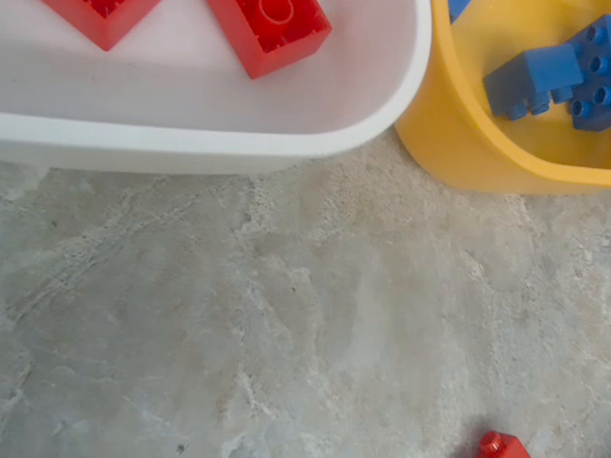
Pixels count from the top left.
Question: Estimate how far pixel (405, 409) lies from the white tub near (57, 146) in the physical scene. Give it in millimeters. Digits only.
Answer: 153

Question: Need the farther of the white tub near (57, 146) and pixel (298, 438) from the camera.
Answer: pixel (298, 438)

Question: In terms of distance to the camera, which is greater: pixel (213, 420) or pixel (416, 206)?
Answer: pixel (416, 206)

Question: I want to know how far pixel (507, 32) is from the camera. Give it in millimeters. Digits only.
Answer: 264

